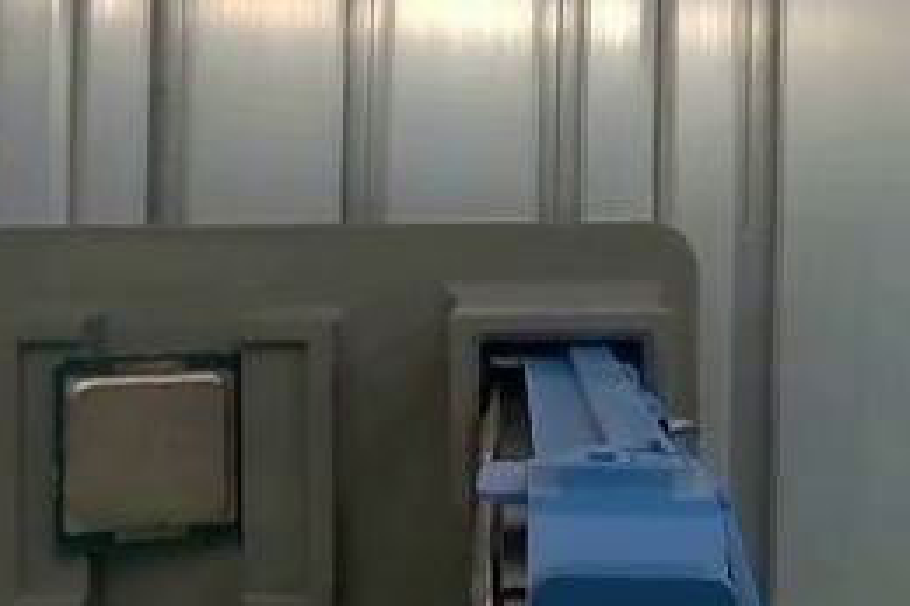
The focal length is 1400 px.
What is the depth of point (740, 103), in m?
0.285
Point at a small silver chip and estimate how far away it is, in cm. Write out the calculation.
Pixel: (148, 471)
Endpoints: (144, 365), (149, 537)
Size in the image = √((149 - 144)² + (537 - 365)²) = 172 px
Physical size ≈ 3.3 cm
Depth = focal length × physical size / size in the image = 1400 × 3.3 / 172 = 26.9 cm
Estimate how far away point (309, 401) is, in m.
0.268
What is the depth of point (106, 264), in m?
0.274
